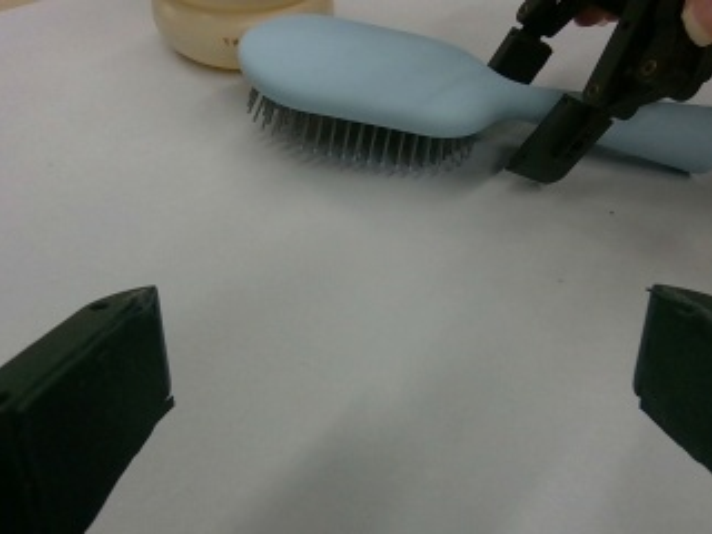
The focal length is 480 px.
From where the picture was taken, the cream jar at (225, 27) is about 24 centimeters away.
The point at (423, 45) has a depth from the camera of 22 centimeters.
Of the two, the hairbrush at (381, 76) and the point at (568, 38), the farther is the point at (568, 38).
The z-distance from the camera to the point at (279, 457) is 14 centimeters.
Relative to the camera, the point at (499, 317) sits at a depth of 17 centimeters.
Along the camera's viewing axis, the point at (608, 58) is 17 centimeters out.
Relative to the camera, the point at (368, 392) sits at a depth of 15 centimeters.
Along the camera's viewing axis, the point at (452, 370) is 16 centimeters out.
